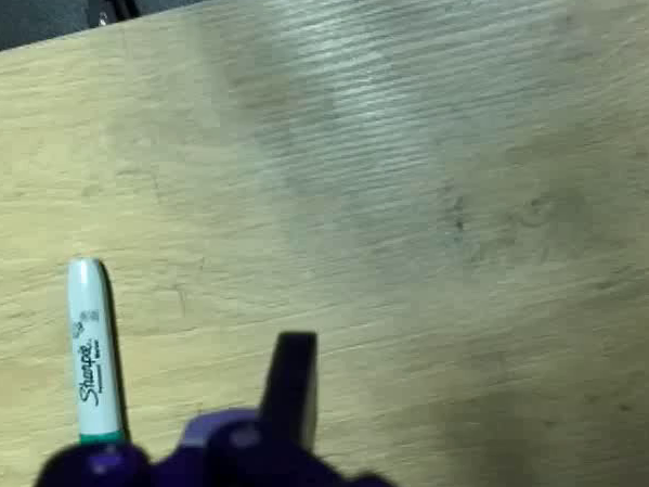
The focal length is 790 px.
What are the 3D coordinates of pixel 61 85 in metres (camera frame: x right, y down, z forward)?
(-0.131, -0.078, 0.411)

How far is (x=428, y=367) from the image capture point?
380 millimetres

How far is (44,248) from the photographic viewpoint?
416 millimetres

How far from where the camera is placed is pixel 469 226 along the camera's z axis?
14.75 inches

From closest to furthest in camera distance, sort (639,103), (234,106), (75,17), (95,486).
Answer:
(95,486), (639,103), (234,106), (75,17)

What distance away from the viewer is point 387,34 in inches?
14.96

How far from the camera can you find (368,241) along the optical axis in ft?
1.258

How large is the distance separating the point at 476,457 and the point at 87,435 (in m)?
0.194

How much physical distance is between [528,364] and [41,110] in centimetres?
27.3

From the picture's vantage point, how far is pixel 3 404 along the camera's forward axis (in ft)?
1.395

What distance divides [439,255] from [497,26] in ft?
0.357

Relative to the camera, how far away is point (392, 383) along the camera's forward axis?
15.11 inches

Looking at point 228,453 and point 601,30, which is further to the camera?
point 601,30

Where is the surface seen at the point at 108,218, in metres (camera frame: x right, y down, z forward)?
(-0.108, -0.012, 0.408)

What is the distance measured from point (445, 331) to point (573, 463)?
88 mm

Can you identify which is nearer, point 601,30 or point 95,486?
point 95,486

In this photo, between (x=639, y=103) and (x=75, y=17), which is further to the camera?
(x=75, y=17)

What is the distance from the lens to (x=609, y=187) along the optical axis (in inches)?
14.28

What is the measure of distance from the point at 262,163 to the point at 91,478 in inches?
11.66

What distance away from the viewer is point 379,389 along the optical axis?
0.385 meters

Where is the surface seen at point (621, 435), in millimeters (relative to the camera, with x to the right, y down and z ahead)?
(141, 91, 366)

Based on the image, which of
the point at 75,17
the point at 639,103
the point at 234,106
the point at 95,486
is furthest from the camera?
the point at 75,17

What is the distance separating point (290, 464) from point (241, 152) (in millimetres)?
297
